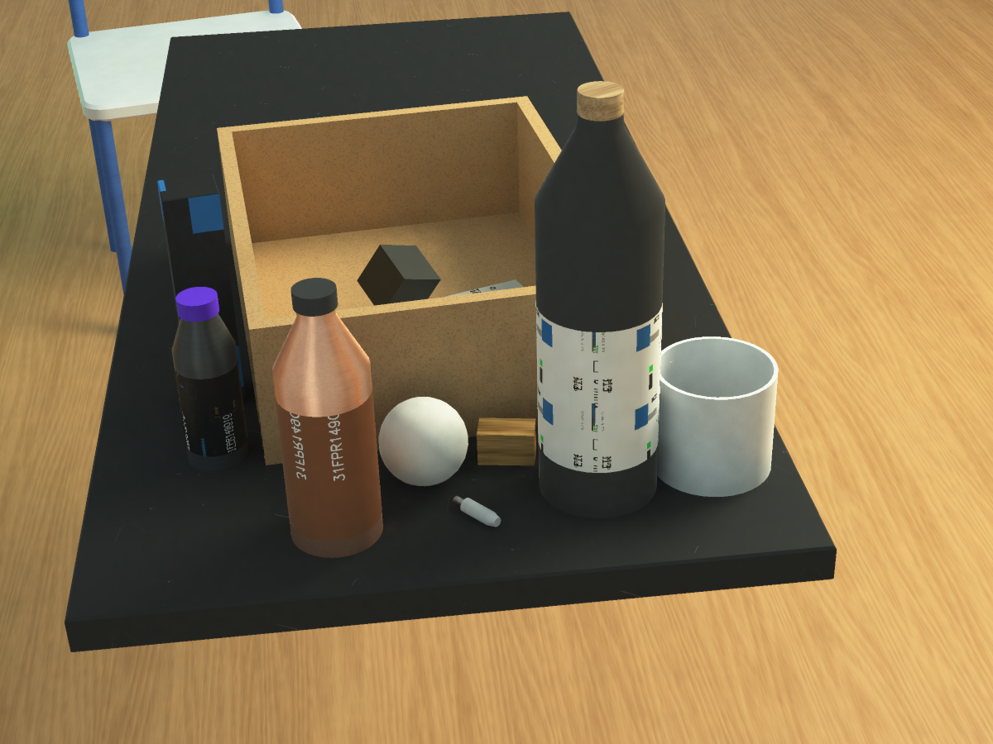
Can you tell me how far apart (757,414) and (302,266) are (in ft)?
1.750

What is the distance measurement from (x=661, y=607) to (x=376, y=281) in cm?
105.8

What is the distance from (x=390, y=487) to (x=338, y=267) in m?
0.366

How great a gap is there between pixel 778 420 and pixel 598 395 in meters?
1.621

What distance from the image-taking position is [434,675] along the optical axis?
2.143m

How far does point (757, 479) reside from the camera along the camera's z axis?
3.851 ft

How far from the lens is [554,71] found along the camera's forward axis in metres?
1.941

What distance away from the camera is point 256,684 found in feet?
7.011

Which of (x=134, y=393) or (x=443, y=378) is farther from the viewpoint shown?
(x=134, y=393)

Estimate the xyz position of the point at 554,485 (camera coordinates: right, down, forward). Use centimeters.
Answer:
(4.2, 8.3, 115.3)

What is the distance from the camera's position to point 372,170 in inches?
60.44

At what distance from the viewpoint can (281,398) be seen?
106.4 centimetres

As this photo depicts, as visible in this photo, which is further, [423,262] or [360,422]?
[423,262]

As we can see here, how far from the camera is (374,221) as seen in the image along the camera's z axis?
5.126 ft

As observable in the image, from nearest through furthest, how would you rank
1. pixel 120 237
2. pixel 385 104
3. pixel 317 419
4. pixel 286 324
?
pixel 317 419 < pixel 286 324 < pixel 385 104 < pixel 120 237

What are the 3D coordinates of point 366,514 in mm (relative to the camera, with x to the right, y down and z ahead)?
(-91, 100, 1112)

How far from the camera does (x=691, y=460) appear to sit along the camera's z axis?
3.796ft
